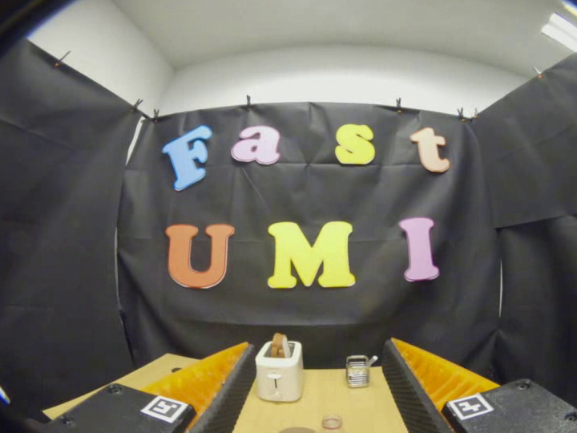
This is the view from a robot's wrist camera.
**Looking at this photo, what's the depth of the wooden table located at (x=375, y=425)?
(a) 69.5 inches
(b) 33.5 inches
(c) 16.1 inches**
c

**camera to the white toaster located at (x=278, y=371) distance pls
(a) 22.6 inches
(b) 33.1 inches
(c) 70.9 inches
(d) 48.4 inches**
a

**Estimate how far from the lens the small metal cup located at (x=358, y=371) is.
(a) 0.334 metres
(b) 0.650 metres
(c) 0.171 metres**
b

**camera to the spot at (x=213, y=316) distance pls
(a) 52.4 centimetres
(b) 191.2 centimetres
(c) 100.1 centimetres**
c

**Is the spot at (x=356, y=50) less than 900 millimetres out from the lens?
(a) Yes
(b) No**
b

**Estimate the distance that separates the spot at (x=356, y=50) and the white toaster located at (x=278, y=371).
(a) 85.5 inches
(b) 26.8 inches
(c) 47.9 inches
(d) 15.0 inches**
a

